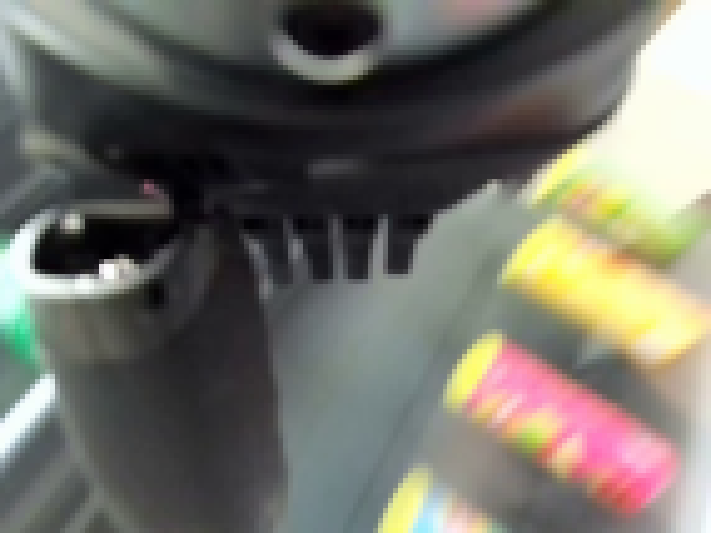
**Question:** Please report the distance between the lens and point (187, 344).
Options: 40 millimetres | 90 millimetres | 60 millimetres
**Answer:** 60 millimetres

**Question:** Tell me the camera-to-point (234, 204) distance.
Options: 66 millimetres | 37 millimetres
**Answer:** 66 millimetres

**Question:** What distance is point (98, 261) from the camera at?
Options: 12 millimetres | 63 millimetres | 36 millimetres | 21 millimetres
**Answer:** 63 millimetres

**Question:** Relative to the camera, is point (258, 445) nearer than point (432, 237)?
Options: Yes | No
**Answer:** Yes

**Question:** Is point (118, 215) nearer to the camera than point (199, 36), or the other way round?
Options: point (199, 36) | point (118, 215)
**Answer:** point (199, 36)

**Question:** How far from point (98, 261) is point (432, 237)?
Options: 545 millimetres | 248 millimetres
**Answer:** 545 millimetres

